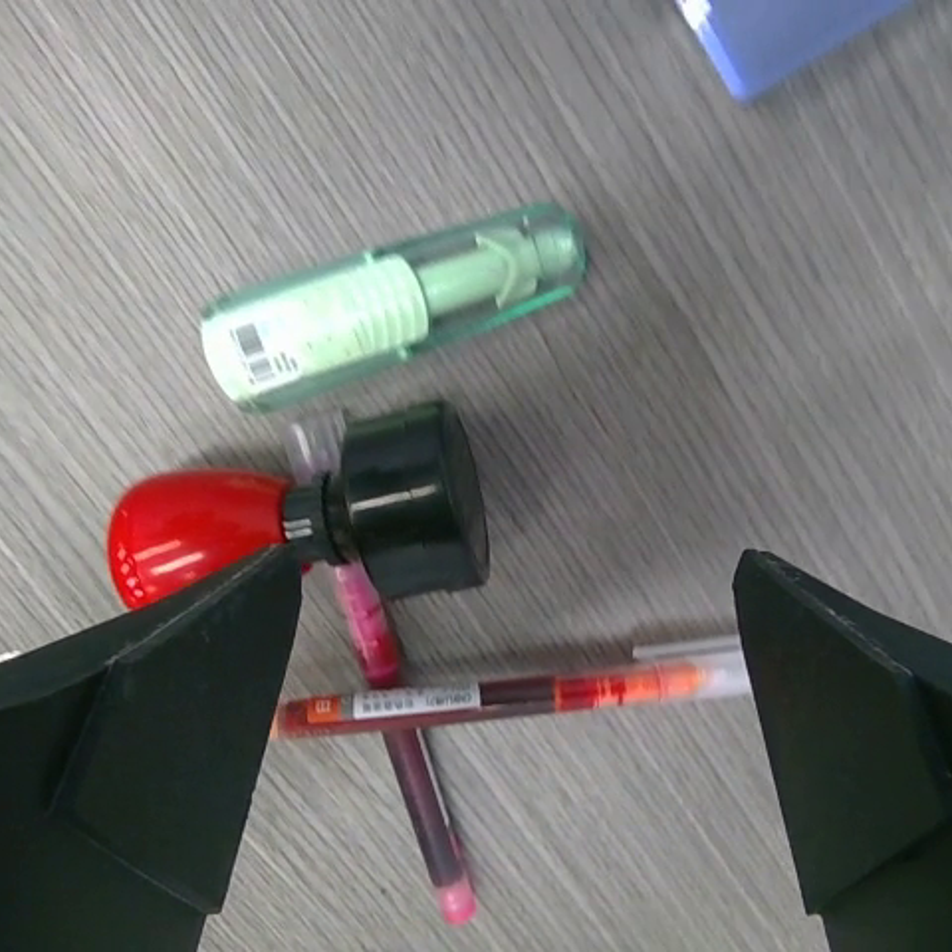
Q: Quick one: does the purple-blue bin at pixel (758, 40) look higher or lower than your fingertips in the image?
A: Higher.
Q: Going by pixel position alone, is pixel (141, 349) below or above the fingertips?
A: Above.
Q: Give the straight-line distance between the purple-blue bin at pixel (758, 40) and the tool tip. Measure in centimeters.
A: 12.3 centimeters.
